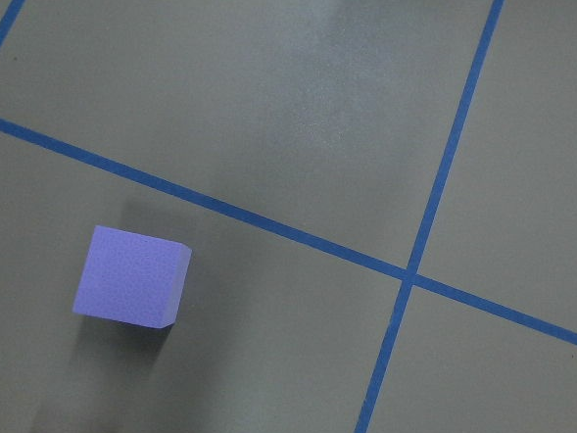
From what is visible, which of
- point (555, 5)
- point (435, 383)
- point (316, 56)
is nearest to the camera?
point (435, 383)

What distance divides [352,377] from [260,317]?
0.09 meters

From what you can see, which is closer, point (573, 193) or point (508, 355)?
point (508, 355)

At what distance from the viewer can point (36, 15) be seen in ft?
1.29

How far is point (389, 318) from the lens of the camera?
1.274ft

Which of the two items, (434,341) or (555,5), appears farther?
(555,5)

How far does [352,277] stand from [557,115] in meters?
0.26

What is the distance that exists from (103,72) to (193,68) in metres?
0.08

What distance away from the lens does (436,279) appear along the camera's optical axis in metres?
0.40

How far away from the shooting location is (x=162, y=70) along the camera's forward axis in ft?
1.31

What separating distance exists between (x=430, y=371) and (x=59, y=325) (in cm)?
30.8

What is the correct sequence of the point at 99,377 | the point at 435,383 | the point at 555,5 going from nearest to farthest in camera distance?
the point at 99,377 → the point at 435,383 → the point at 555,5

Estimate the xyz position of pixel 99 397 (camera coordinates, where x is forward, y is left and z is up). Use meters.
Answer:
(0.358, 0.149, -0.142)

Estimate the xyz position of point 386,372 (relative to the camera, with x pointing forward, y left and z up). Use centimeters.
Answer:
(38.2, -8.3, -13.3)

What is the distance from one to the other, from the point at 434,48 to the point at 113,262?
0.34 meters

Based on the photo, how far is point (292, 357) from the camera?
0.38 m

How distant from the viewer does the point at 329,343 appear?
0.38 meters

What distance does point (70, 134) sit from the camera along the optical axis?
1.257 ft

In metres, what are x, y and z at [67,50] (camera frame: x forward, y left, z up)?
(0.392, 0.191, 0.143)

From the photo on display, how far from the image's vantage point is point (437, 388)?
0.38 meters

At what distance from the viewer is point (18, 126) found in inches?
14.96

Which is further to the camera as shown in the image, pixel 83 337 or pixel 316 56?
pixel 316 56

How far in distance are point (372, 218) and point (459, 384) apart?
6.34 inches
